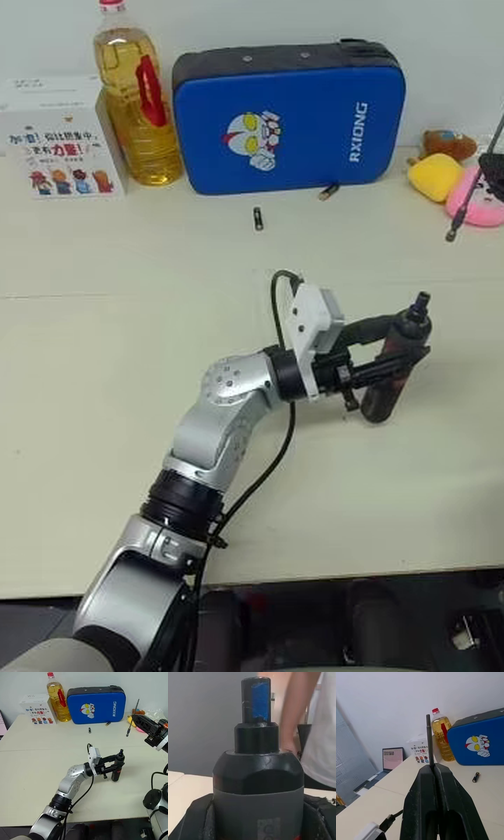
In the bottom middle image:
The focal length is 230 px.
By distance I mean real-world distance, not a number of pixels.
**dist pixel <194, 823> to pixel <255, 781>?**
0.023 m

**dist pixel <325, 747> to pixel <245, 775>?
A) 1.234 m
B) 0.627 m
C) 0.162 m
D) 0.318 m**
B

**dist pixel <270, 821> to pixel <319, 715>?
A) 0.460 m
B) 0.965 m
C) 0.666 m
D) 1.399 m**
C

**Is pixel <270, 821> nearer to the camera than pixel <319, 715>, or the other way round?
A) pixel <270, 821>
B) pixel <319, 715>**
A

**Can you tell how far pixel <325, 747> is from the camera?
A) 0.337 m
B) 0.665 m**
B

**What is the depth value of pixel <245, 775>?
A) 0.117 m
B) 0.073 m**
B

**Guess how far pixel <194, 823> is from the lens.
A) 0.049 m
B) 0.035 m
C) 0.069 m**
C

**Give me the range from the camera to pixel <255, 781>.
A) 0.073 m
B) 0.012 m
C) 0.022 m
D) 0.040 m**
A

